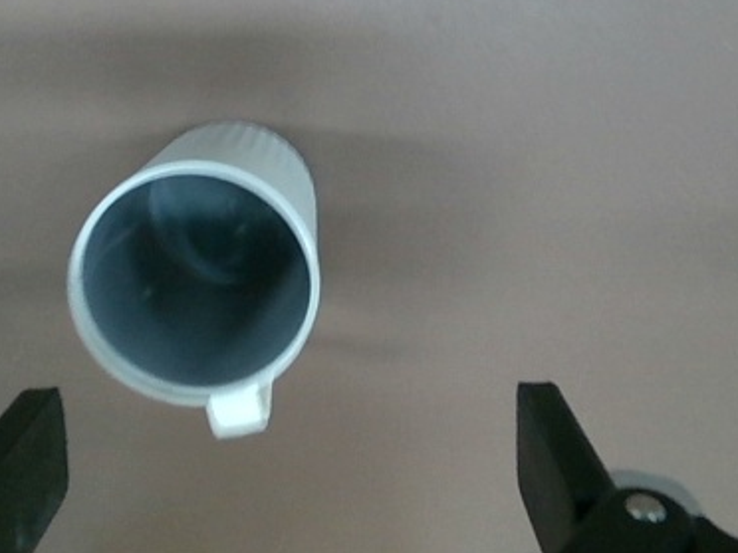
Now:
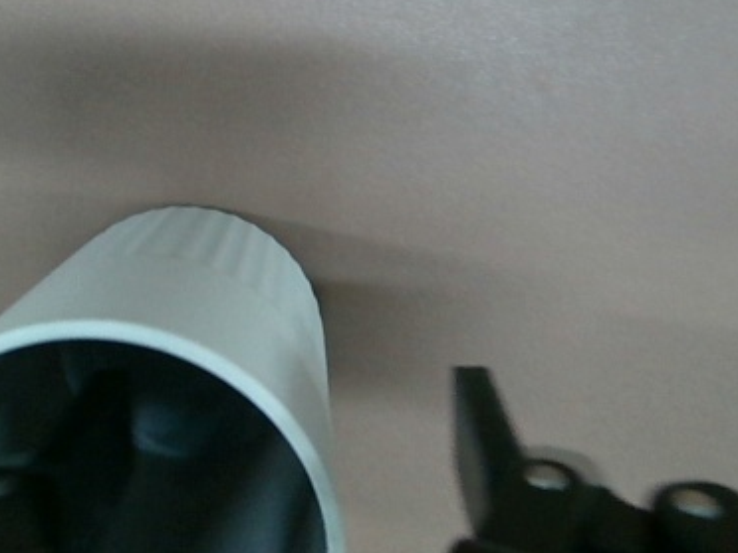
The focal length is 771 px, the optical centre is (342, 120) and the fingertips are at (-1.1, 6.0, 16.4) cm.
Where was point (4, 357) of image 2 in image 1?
[143, 187]
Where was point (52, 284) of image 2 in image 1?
[156, 160]
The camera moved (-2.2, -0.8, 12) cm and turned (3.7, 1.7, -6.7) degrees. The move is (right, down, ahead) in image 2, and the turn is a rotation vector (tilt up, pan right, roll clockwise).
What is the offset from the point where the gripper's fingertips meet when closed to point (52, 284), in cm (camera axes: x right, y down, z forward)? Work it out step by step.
In image 1: (156, 160)
Lens distortion: small
Without the rotation = (156, 160) rotated by (-3.7, -1.7, 6.7) degrees = (124, 187)
Disparity in y = 187 - 284 = -97 px
Pixels from centre = 187 - 120 = 67 px
Depth = (focal length * move down - pixels from centre * move ahead) / disparity = (771 * (-0.8) - 67 * 12) / (-97) = (-616.8 - 804) / (-97) = -1420.8 / (-97) = 14.6 cm
Right of the camera = (x - centre x) * depth / focal length = (52 - 342) * 14.6 / 771 = -5.5 cm
Down from the camera = (y - centre y) * depth / focal length = (284 - 120) * 14.6 / 771 = 3.1 cm
Offset = (right, down, depth) - fingertips = (-5.5, 3.1, 14.6) - (-1.1, 6.0, 16.4) = (-4.4, -2.9, -1.8) cm
If I closed now, would that point be between the fingertips? no
